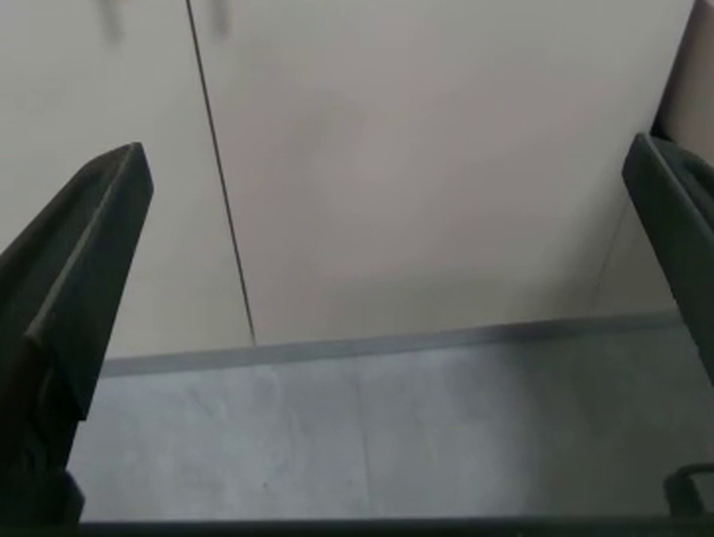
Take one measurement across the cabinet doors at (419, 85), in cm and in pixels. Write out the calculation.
True size: about 38.1 cm
Opposite edges: (208, 85), (663, 85)
Size in pixels = 663 - 208 = 455 px
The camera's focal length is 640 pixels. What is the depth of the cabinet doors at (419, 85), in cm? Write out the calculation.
Distance = focal length * true size / size in pixels = 640 * 38.1 / 455 = 53.6 cm
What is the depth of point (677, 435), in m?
0.725
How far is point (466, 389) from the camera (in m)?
0.772
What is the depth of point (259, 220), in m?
0.583
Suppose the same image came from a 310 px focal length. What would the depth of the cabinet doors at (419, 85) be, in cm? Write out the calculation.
Distance = focal length * true size / size in pixels = 310 * 38.1 / 455 = 26.0 cm
